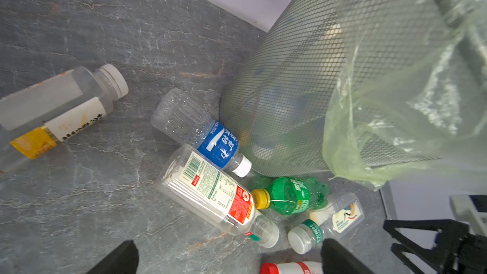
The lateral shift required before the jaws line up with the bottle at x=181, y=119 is 5.9 centimetres left.
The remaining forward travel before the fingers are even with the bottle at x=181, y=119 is 17.7 centimetres.
